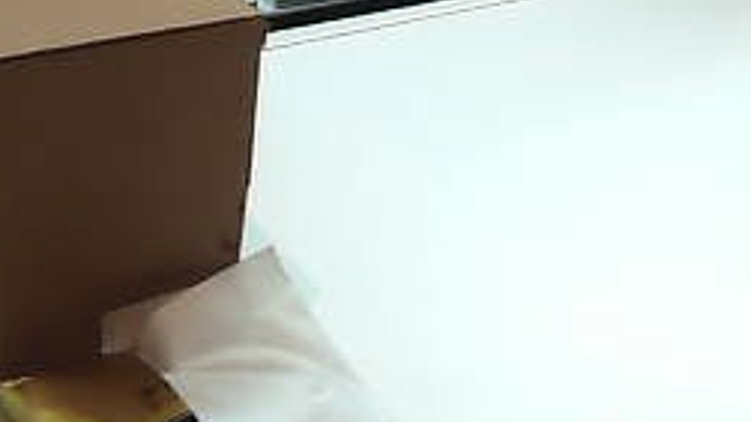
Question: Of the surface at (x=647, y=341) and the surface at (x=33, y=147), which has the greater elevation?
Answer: It's the surface at (x=33, y=147).

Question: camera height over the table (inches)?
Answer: It's 15.0 in up.

